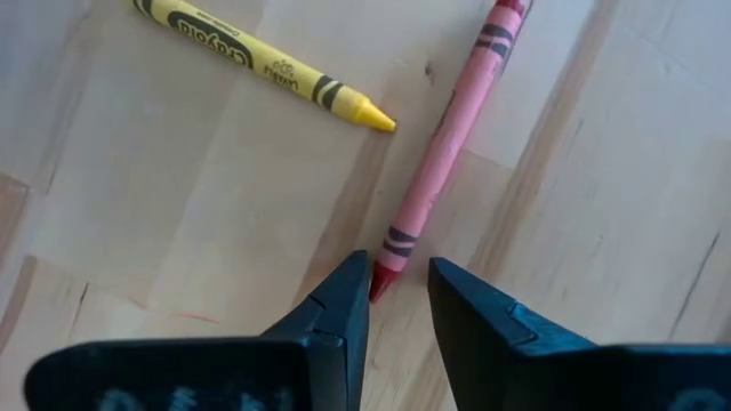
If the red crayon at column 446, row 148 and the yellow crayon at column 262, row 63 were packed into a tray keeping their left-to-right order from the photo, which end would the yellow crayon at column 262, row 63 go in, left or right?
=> left
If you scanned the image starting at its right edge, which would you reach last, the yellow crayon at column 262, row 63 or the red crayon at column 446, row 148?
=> the yellow crayon
